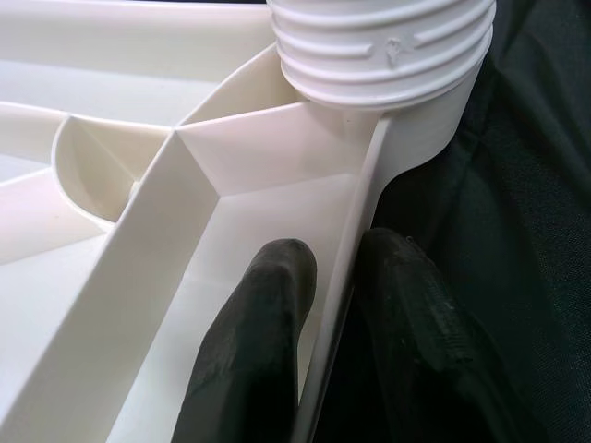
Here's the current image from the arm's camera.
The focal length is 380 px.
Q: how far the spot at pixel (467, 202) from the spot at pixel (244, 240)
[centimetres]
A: 7.8 centimetres
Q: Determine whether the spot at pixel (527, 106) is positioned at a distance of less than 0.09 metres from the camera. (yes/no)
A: no
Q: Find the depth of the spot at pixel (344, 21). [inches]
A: 2.9 inches
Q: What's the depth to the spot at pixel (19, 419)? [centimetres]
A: 8.8 centimetres
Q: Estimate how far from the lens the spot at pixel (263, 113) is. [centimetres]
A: 12.2 centimetres
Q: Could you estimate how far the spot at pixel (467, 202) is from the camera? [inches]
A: 4.7 inches
